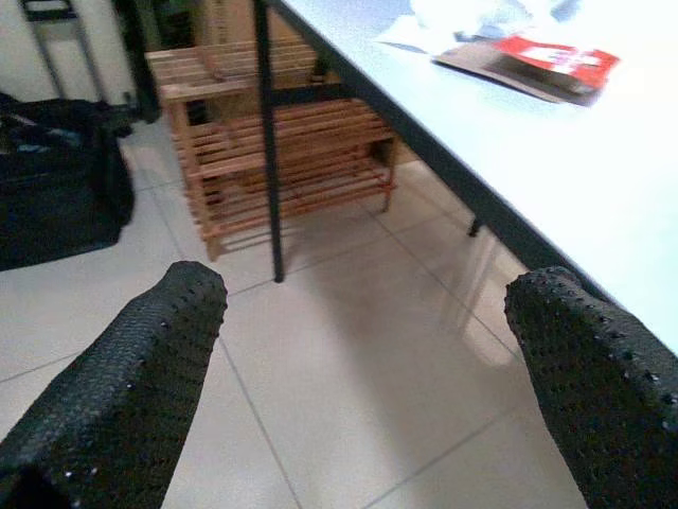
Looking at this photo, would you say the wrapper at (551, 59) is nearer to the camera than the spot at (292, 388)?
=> Yes
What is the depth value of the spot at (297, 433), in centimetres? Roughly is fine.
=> 78 cm
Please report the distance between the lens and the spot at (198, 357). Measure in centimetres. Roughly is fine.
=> 9 cm
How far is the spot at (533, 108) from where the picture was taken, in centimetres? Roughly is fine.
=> 23 cm
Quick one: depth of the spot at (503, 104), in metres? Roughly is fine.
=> 0.23 m
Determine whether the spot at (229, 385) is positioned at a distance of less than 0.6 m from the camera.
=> No
